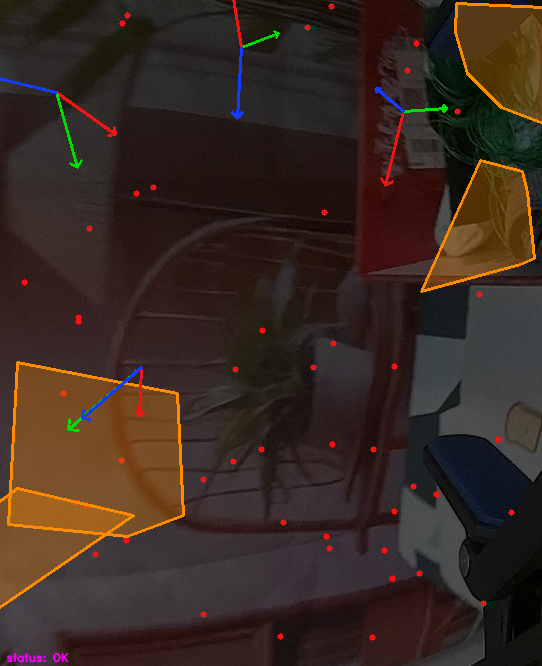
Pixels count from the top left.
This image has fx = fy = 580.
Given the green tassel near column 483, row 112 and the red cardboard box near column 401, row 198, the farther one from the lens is the red cardboard box.
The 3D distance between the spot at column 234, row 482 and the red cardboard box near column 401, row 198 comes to 15.8 inches.
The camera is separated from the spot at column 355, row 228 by 27.3 inches.
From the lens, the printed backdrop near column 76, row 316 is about 23.4 inches away.
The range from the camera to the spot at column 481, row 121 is 13.8 inches.
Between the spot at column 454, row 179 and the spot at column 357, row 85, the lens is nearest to the spot at column 454, row 179.
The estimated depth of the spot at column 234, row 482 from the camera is 27.3 inches.
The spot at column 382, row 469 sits 30.3 inches from the camera.
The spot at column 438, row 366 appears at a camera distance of 22.7 inches.
